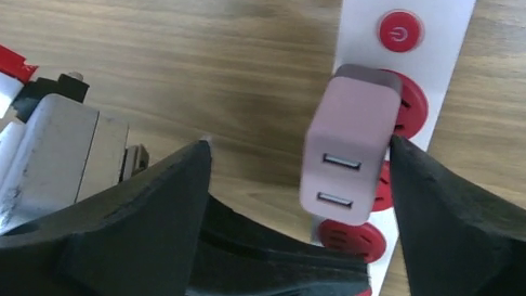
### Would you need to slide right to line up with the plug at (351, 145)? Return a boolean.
true

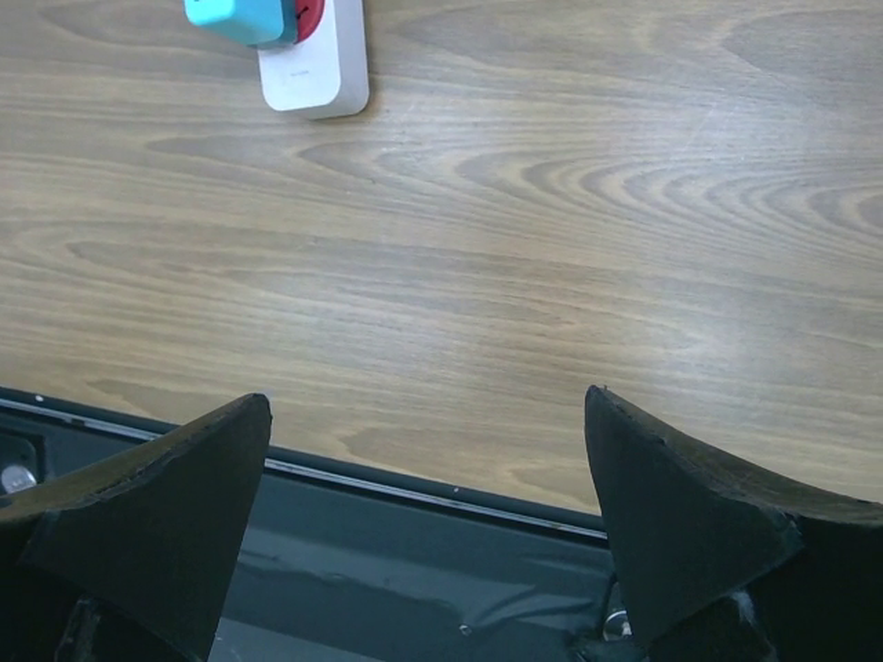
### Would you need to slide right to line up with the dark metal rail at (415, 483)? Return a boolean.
false

